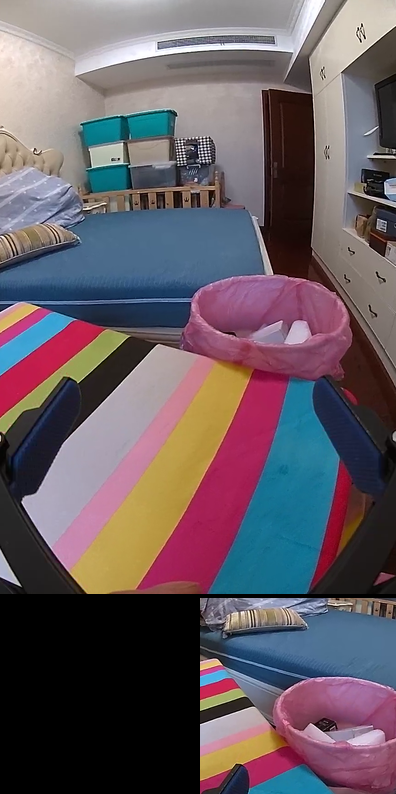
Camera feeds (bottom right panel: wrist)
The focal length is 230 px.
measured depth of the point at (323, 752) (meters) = 0.281
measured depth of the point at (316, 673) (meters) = 0.952
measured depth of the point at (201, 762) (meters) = 0.297
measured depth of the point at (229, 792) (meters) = 0.095
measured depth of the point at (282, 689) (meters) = 1.115
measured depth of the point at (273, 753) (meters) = 0.313
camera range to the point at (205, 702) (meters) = 0.442
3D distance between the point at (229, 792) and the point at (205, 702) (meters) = 0.382
